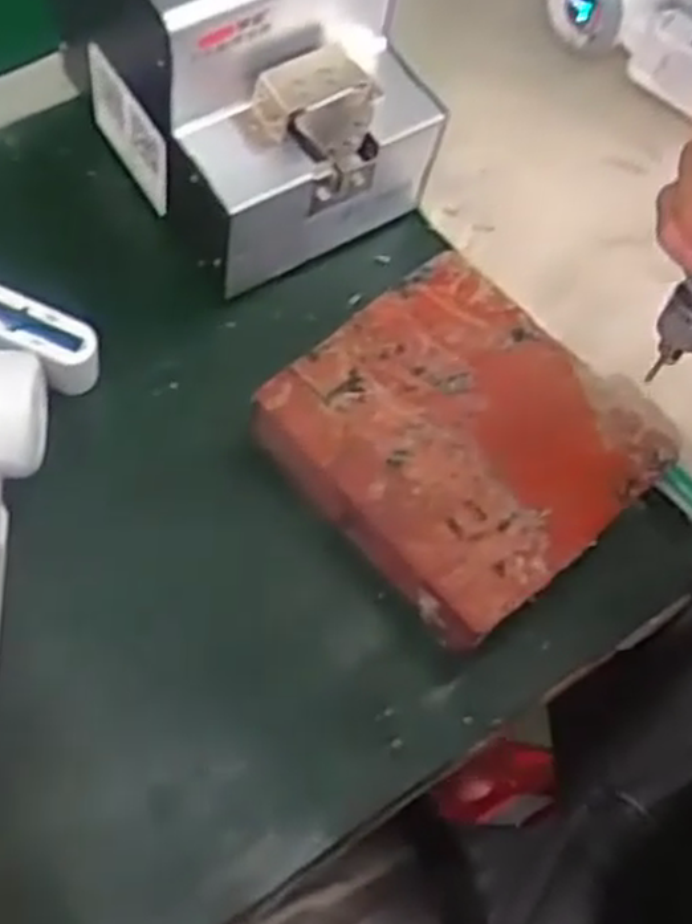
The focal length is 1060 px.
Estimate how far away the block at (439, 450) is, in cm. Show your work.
Edge pixels: (352, 317), (579, 557)
Actual size ~ 15.2 cm
Size in pixels = sqrt((579 - 352)**2 + (557 - 317)**2) = 330 px
Distance from the camera = focal length * actual size / size in pixels = 1060 * 15.2 / 330 = 48.8 cm
